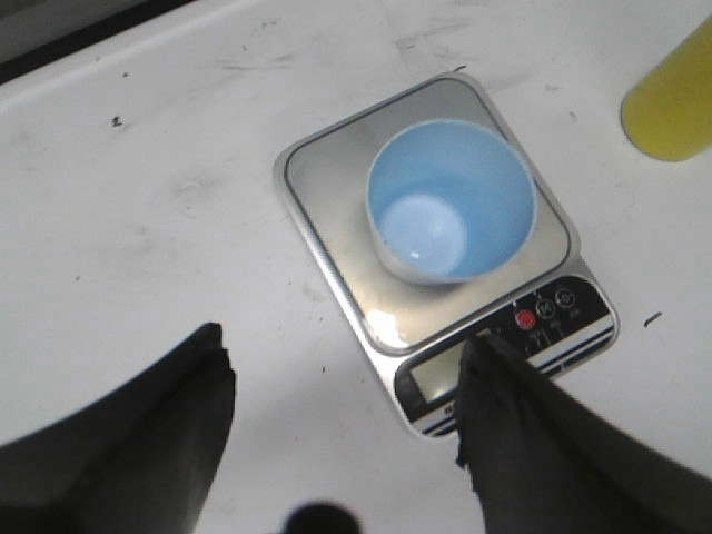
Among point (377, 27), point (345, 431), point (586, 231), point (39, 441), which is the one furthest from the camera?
point (377, 27)

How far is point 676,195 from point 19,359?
0.44m

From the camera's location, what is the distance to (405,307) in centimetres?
31.0

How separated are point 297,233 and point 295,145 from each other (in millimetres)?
59

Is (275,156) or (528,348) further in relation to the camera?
(275,156)

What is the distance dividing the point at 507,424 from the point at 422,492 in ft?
0.83

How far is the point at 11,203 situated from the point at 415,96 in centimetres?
26.5

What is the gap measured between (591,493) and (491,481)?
0.113 ft

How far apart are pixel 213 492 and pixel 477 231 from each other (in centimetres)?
21.1

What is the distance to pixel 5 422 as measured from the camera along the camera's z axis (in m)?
0.32

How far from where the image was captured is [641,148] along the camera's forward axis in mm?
382

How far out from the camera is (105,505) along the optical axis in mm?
67

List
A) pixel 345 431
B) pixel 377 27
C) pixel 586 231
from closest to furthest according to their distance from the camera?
pixel 345 431, pixel 586 231, pixel 377 27

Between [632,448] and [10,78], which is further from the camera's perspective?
[10,78]

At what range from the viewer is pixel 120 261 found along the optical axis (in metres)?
0.34

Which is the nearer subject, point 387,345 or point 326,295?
point 387,345

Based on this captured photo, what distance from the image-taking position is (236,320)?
13.39 inches

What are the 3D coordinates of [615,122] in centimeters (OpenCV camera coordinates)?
(18.3, -8.4, 38.9)

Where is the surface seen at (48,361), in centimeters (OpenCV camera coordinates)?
(-18.4, 7.1, 32.8)

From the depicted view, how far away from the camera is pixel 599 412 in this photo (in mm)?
338

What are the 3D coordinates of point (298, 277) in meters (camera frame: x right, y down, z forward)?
(-0.037, 0.023, 0.349)

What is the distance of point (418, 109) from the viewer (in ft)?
1.11

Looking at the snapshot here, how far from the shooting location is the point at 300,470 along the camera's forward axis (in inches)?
12.63
